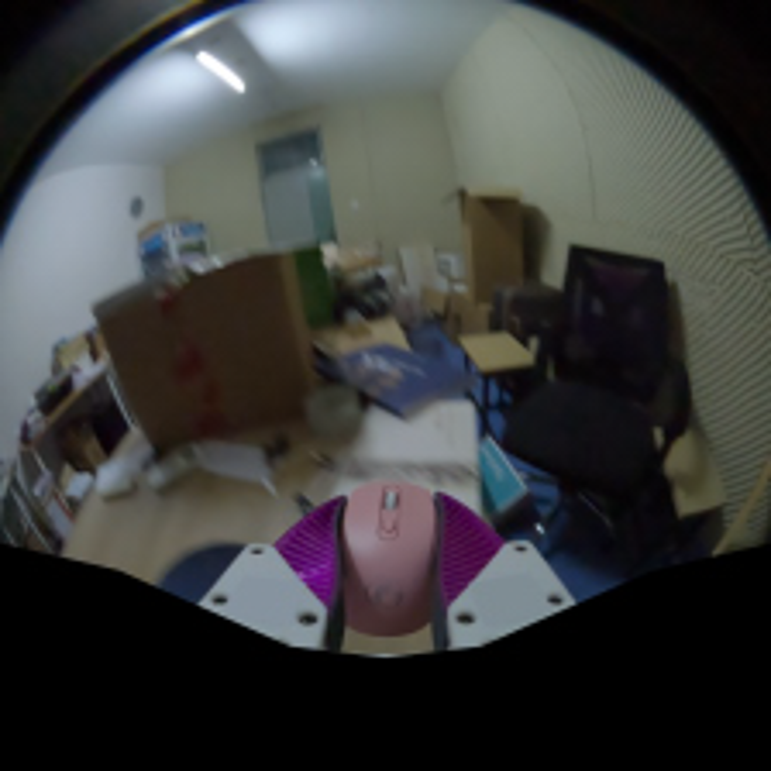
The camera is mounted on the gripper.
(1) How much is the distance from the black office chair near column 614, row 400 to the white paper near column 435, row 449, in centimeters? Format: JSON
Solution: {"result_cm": 87.6}
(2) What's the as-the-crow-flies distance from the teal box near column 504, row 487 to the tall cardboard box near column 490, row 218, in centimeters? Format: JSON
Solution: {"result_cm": 161.5}
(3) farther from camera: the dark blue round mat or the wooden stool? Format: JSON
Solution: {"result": "wooden stool"}
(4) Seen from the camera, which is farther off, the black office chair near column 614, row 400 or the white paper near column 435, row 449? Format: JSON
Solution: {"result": "black office chair"}
